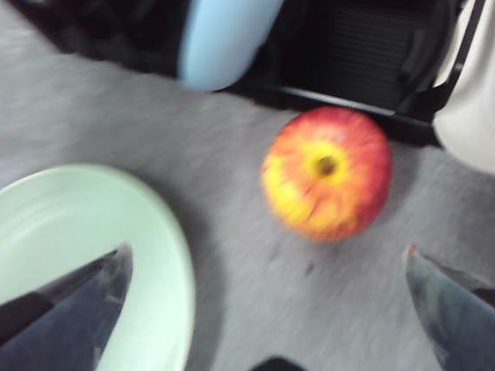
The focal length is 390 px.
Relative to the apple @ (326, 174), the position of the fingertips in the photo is lower.
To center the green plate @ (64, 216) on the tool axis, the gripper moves 15 centimeters to the left and 6 centimeters down.
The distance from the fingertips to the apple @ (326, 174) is 8 centimeters.
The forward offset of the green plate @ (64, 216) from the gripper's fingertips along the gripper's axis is 15 centimeters.
